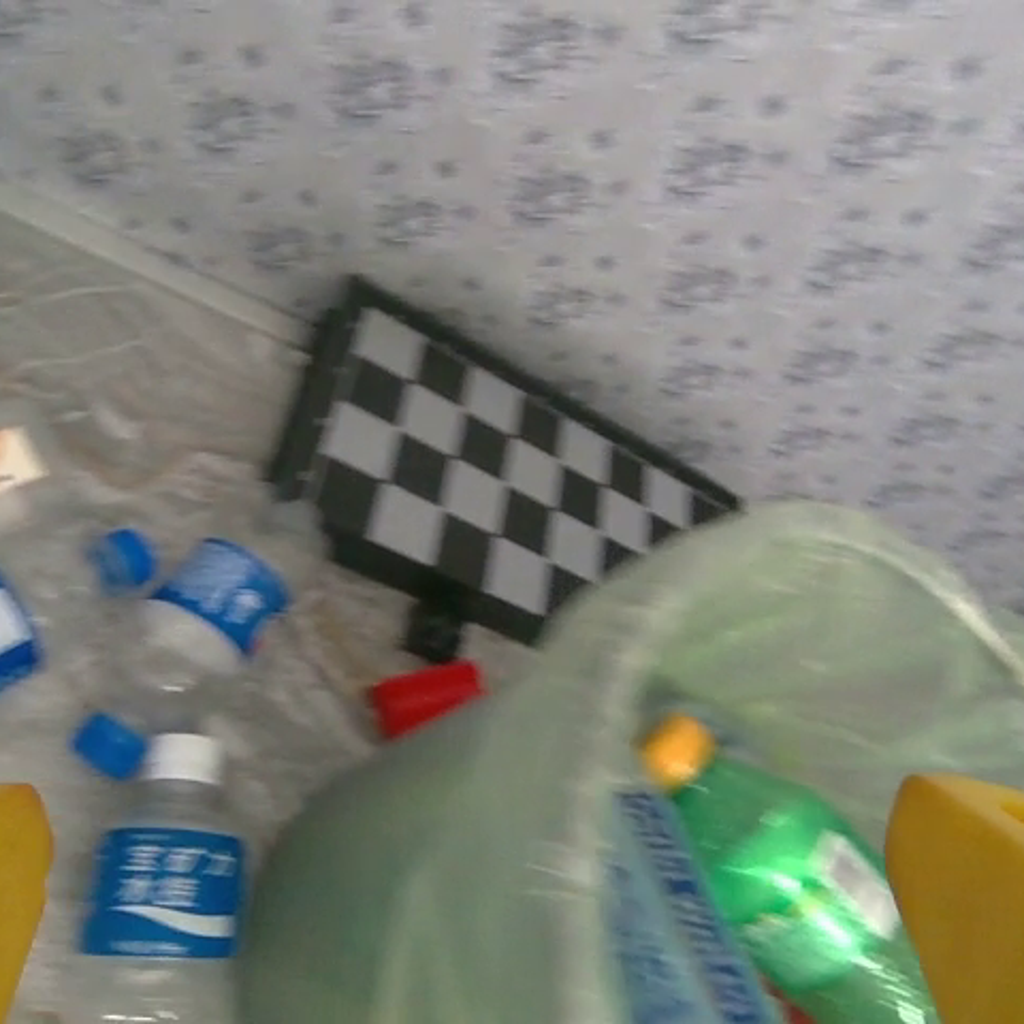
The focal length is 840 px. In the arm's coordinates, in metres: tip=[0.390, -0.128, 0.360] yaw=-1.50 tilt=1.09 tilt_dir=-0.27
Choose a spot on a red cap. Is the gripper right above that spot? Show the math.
Red cap: pixel (425, 696)
Going straight down, the gripper lands at: (18, 955)
Error right in the picture: about 0.174 m
Error up in the picture: about 0.135 m
Picture right, in the arm's axes = (cos(yaw), sin(yaw)) = (cos(-1.50), sin(-1.50)) = (0.071, -0.997)
Picture up, in the arm's axes = (-sin(yaw), cos(yaw)) = (0.997, 0.071)
Move = error right * picture right + error up * picture up = 0.174 * (0.071, -0.997) + 0.135 * (0.997, 0.071) = (0.147, -0.164) m
New position = tip + move = (0.390, -0.128) + (0.147, -0.164) = (0.537, -0.292) m
Distance to move = sqrt(0.147^2 + (-0.164)^2) = 0.220 m
Lined up (within 0.02 m)? 0.220 >= 0.02, so no
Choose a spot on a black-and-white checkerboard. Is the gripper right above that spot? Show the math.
Black-and-white checkerboard: pixel (485, 491)
Going straight down, the gripper lands at: (18, 955)
Error right in the picture: about 0.200 m
Error up in the picture: about 0.266 m
Picture right, in the arm's axes = (cos(yaw), sin(yaw)) = (cos(-1.50), sin(-1.50)) = (0.071, -0.997)
Picture up, in the arm's axes = (-sin(yaw), cos(yaw)) = (0.997, 0.071)
Move = error right * picture right + error up * picture up = 0.200 * (0.071, -0.997) + 0.266 * (0.997, 0.071) = (0.279, -0.181) m
New position = tip + move = (0.390, -0.128) + (0.279, -0.181) = (0.669, -0.309) m
Distance to move = sqrt(0.279^2 + (-0.181)^2) = 0.333 m
Lined up (within 0.02 m)? 0.333 >= 0.02, so no
